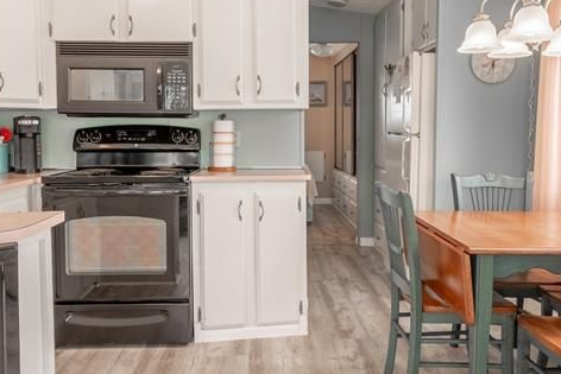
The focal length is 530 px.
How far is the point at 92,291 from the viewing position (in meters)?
3.02

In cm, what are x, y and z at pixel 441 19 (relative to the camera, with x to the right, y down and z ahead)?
(115, -123, 385)

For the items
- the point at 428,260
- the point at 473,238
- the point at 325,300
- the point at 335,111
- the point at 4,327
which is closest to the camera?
the point at 4,327

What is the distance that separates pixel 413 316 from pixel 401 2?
336cm

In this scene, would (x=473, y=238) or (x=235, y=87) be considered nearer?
(x=473, y=238)

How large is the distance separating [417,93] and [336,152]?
4213 millimetres

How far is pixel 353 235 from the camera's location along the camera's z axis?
626 centimetres

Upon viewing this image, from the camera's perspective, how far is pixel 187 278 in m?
3.09

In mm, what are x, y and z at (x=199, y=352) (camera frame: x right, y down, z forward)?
(-480, 932, 3050)

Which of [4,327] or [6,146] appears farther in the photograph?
[6,146]

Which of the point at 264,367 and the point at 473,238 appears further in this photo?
the point at 264,367

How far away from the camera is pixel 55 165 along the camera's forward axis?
11.8ft

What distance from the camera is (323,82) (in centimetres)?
862

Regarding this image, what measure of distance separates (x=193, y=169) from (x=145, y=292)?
838 millimetres

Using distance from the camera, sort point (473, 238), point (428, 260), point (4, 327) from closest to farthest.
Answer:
point (4, 327)
point (473, 238)
point (428, 260)

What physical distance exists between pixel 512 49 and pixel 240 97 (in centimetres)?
164

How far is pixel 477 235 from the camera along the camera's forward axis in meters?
2.25

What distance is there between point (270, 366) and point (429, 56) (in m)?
2.55

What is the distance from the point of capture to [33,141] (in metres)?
3.32

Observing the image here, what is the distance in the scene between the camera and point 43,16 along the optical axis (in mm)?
3211

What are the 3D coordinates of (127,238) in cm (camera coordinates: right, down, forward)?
(-89, 29, 300)

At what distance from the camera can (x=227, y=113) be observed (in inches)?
146

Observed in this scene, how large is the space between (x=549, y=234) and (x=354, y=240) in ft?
12.4
